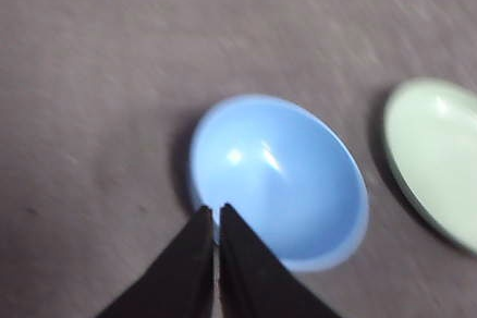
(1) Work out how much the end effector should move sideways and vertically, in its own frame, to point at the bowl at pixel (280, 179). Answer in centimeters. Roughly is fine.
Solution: right 5 centimeters, down 13 centimeters
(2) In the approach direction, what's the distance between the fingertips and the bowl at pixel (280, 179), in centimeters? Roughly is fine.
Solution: 25 centimeters
